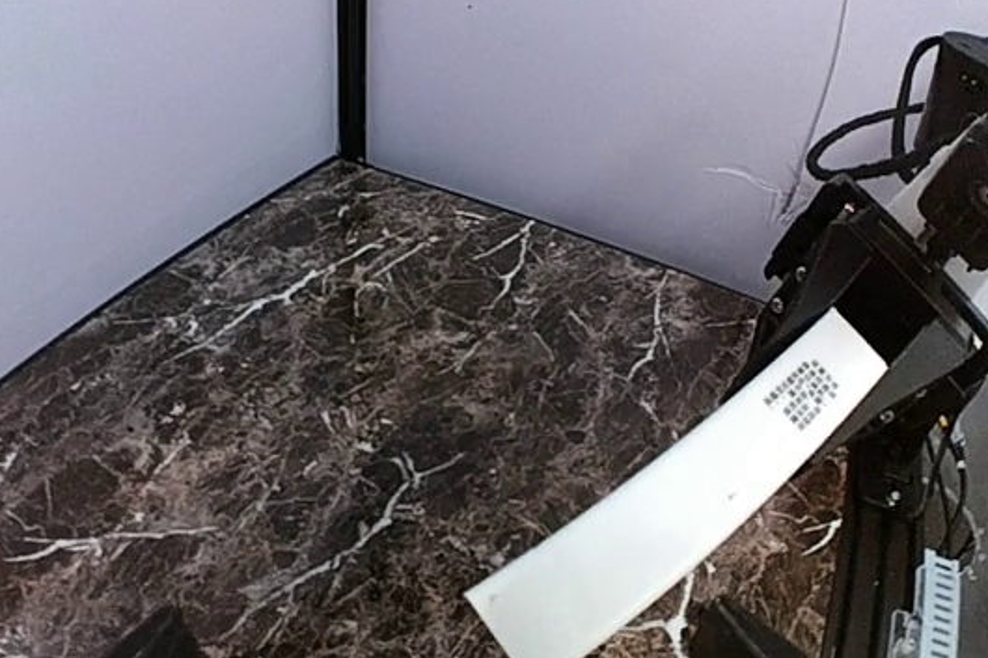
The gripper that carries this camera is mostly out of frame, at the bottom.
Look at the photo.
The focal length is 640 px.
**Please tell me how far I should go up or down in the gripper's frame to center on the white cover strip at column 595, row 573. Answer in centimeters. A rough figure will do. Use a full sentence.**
The up/down move of the end effector in its own frame that lines it up with the white cover strip at column 595, row 573 is 3 centimetres down.

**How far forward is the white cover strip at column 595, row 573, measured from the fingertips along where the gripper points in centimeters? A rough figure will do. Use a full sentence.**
Along the tool axis, the white cover strip at column 595, row 573 sits beyond the tool tip by 4 centimetres.

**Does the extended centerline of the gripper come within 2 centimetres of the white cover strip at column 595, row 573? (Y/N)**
N.

